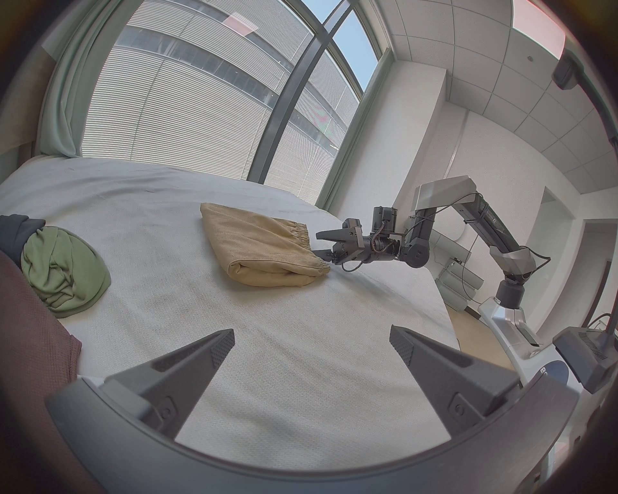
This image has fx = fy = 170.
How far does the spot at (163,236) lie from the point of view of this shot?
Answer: In this image, the depth of the spot at (163,236) is roughly 22.4 cm.
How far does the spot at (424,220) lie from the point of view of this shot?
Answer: In this image, the depth of the spot at (424,220) is roughly 31.5 cm.
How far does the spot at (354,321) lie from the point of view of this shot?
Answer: In this image, the depth of the spot at (354,321) is roughly 25.3 cm.
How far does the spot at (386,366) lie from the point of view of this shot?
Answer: In this image, the depth of the spot at (386,366) is roughly 18.4 cm.
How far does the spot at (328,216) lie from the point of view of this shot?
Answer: In this image, the depth of the spot at (328,216) is roughly 117.0 cm.
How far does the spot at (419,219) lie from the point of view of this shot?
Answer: In this image, the depth of the spot at (419,219) is roughly 32.1 cm.
